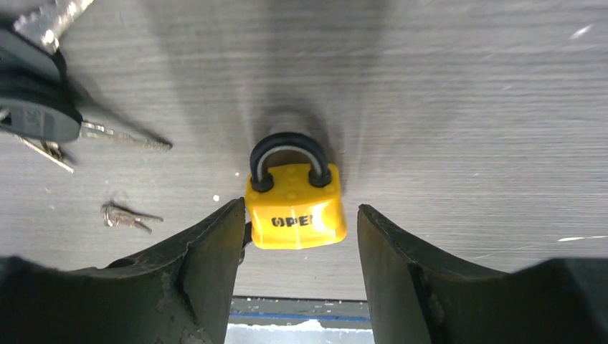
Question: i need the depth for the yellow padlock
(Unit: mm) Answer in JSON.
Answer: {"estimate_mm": 141}

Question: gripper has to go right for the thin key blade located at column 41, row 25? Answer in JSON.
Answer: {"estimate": false}

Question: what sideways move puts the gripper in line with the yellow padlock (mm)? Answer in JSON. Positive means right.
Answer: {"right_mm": -2}

